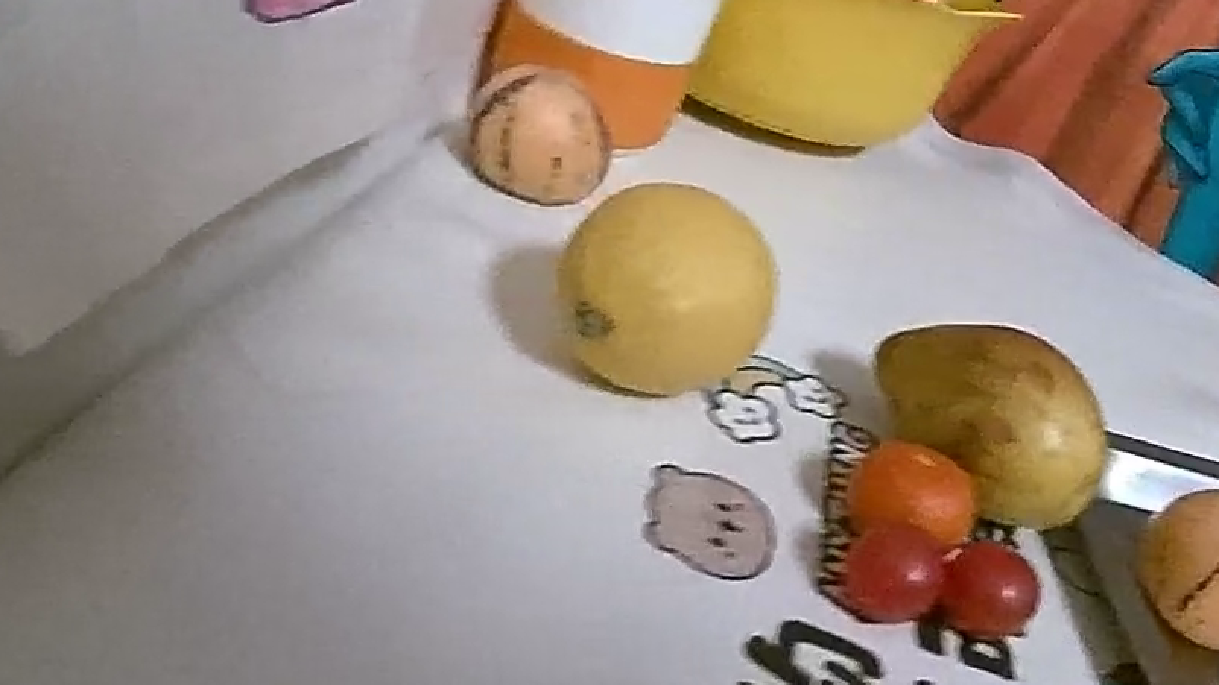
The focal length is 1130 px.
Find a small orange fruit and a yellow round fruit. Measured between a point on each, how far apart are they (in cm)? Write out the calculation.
Small orange fruit: at (915, 489), depth ≈ 26.1 cm
Yellow round fruit: at (664, 287), depth ≈ 26.8 cm
Gap in the image plane ≈ 7.8 cm
Depth gap = 26.8 - 26.1 = 0.7 cm
Distance = √(gap in the image plane² + depth gap²) = √(7.8² + 0.7²) = 7.8 cm
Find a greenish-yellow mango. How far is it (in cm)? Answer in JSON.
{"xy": [996, 421], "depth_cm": 27.1}
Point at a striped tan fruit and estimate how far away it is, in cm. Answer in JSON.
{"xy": [540, 132], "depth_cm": 35.6}
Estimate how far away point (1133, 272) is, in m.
0.538
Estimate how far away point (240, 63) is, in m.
0.218
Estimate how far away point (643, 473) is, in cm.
27.1
